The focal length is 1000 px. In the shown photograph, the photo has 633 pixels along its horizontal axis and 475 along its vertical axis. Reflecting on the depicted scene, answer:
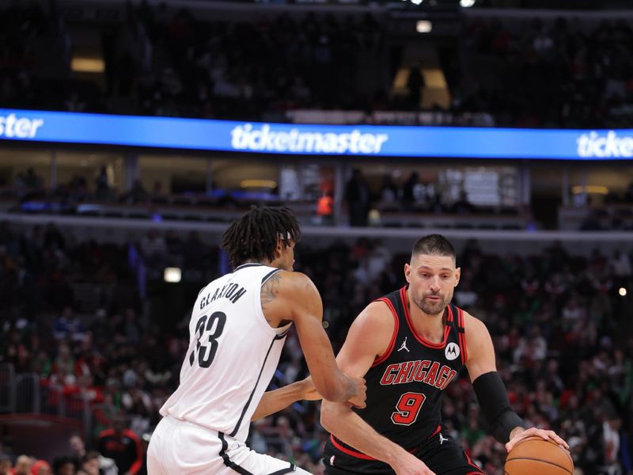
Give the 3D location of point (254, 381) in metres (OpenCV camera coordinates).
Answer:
(-0.30, 0.69, 4.78)

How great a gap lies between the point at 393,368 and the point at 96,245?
64.4ft

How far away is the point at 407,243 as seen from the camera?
90.8ft

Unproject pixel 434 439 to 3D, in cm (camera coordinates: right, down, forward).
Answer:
(71, 122, 602)

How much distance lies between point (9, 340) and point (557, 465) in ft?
48.0

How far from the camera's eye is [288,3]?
30.9m

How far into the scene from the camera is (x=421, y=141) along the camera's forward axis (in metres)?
27.7

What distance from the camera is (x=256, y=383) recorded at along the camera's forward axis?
4.79m

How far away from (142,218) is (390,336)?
21.2 metres

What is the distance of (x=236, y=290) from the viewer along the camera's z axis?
4.85m

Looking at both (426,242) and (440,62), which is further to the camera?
(440,62)

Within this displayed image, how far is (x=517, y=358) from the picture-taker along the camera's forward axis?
65.2 ft

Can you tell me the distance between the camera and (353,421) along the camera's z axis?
556 cm

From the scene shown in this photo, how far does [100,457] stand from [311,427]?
4.81 meters

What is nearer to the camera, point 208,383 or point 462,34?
point 208,383

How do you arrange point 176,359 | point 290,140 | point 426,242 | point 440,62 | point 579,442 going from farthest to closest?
point 440,62
point 290,140
point 176,359
point 579,442
point 426,242

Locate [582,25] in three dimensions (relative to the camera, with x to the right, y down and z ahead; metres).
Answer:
(8.35, -6.64, 31.36)

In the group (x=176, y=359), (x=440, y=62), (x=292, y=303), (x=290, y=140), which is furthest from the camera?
(x=440, y=62)

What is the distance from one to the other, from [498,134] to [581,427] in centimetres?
1247

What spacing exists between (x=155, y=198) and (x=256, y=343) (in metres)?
22.6

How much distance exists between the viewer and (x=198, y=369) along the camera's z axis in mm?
4762

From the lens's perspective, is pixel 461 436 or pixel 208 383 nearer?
pixel 208 383

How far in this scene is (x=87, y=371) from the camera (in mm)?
17484
